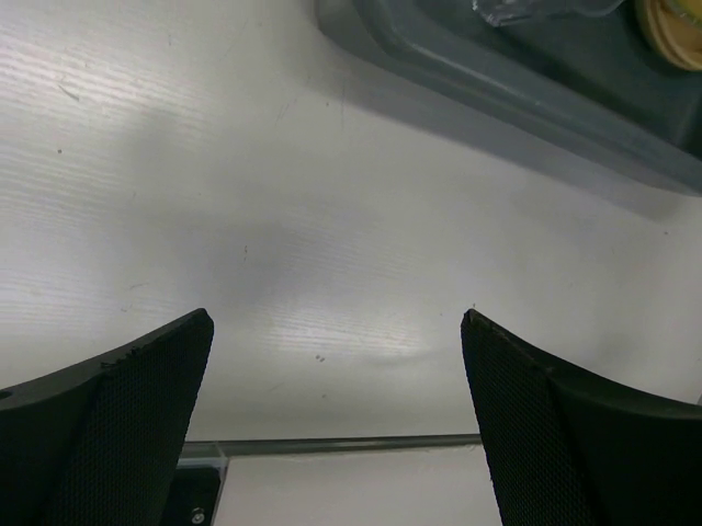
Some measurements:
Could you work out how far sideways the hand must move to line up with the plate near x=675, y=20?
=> Right by 29.2 cm.
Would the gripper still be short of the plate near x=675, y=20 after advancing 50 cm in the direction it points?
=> No.
